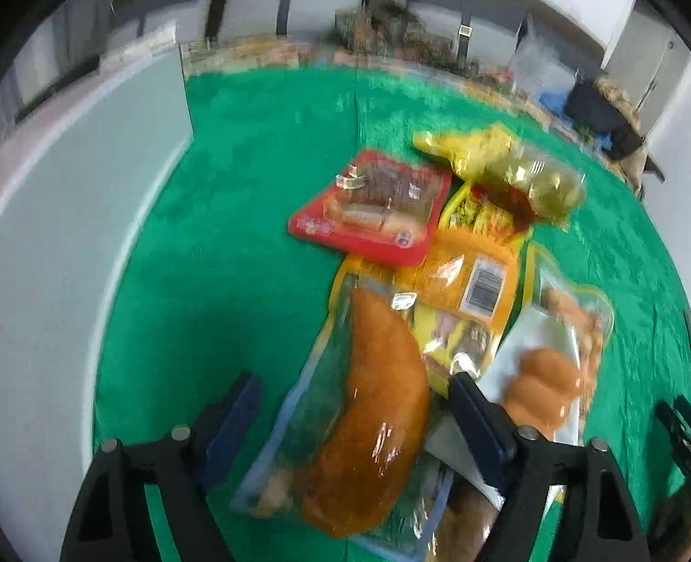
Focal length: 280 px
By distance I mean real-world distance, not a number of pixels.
<question>For the log: distance between the spot at pixel column 136, row 317 and the spot at pixel column 391, row 214?</question>
<answer>16cm</answer>
<question>For the log: distance between the spot at pixel column 258, row 103 and the spot at pixel column 492, row 252?</question>
<answer>28cm</answer>
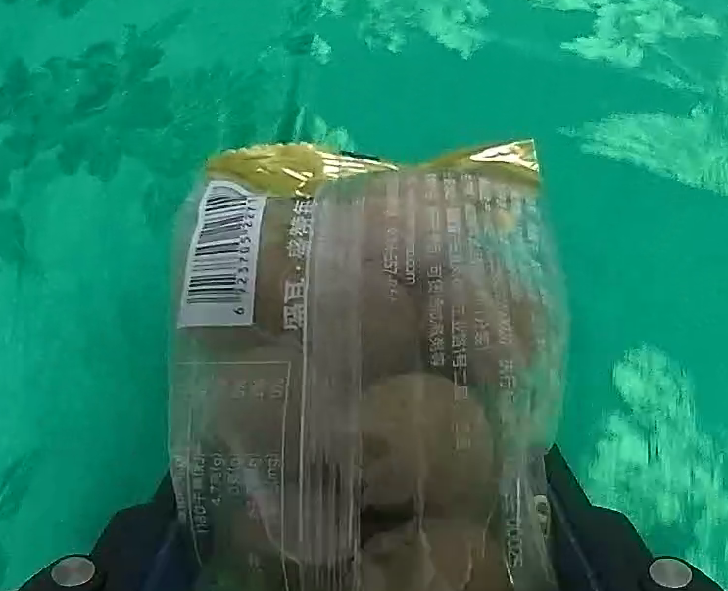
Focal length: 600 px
<question>For the log: distance between the spot at pixel column 52, row 530 and the spot at pixel column 509, row 322?</question>
<answer>12cm</answer>
<question>For the log: distance between the spot at pixel column 176, row 147 and the spot at pixel column 571, row 174?</question>
<answer>13cm</answer>
